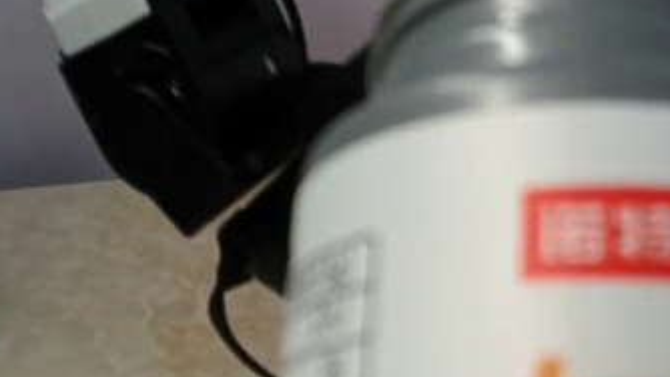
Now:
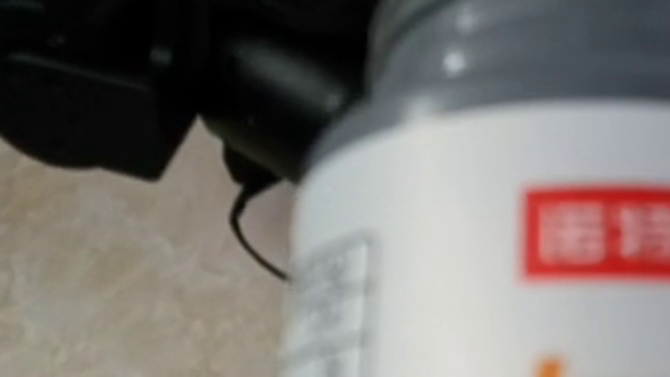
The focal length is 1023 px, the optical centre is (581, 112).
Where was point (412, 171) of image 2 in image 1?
moved
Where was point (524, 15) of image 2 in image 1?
moved
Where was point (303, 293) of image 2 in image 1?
on the gripper
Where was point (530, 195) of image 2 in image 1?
moved
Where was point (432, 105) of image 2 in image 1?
moved
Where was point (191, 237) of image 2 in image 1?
out of view
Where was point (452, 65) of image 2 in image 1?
moved
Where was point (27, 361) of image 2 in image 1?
out of view
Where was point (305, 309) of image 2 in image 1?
on the gripper
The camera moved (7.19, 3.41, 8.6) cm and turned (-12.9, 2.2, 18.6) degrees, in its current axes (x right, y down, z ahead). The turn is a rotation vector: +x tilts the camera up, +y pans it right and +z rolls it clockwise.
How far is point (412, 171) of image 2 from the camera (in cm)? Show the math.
Same point in image 1: it moved, so can't triangulate
Depth by eye ≈ 6.5 cm
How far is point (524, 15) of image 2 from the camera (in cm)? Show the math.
Same point in image 1: it moved, so can't triangulate
Depth by eye ≈ 7.4 cm
